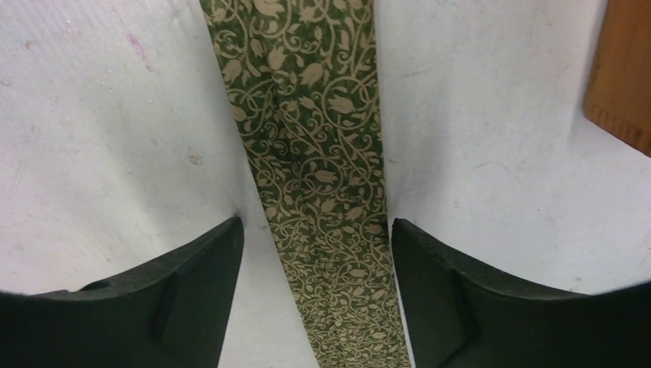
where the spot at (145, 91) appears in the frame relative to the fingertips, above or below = above
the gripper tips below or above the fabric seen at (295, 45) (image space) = below
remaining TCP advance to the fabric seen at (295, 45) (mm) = 11
